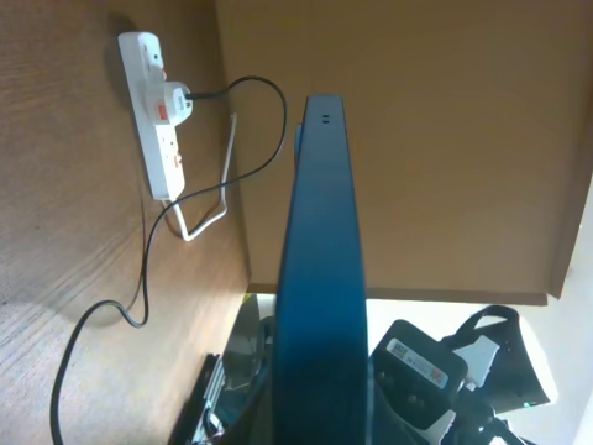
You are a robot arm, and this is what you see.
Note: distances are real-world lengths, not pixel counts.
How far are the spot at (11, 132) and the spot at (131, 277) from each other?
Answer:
~8.7 in.
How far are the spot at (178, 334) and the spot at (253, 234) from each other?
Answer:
~17.3 in.
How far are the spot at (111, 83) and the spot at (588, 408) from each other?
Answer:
~150.5 in.
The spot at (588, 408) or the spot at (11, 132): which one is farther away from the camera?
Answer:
The spot at (588, 408).
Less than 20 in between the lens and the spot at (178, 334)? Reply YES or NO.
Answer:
NO.
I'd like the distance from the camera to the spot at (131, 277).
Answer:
~19.7 in.
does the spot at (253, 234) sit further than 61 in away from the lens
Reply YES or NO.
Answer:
NO.
